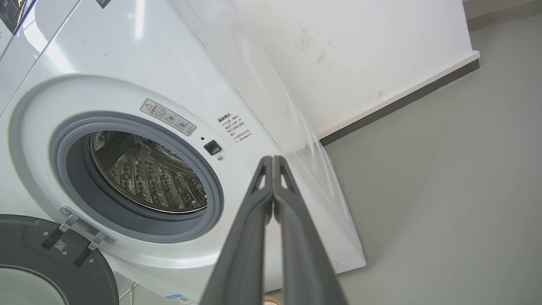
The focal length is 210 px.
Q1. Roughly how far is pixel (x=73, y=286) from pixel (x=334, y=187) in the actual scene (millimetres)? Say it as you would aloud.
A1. six hundred ninety-three millimetres

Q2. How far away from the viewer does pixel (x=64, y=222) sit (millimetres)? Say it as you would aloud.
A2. four hundred seventy-three millimetres

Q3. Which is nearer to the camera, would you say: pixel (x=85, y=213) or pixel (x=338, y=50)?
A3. pixel (x=85, y=213)

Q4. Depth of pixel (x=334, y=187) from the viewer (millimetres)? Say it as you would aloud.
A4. six hundred forty-three millimetres

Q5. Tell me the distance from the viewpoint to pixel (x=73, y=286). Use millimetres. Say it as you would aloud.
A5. four hundred thirty-three millimetres

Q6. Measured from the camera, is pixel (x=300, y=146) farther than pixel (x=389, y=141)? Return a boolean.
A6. false

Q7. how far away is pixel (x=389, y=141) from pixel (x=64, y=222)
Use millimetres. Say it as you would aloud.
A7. one thousand twenty-six millimetres

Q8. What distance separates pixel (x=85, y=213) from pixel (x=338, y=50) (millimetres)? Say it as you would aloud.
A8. nine hundred thirty-six millimetres

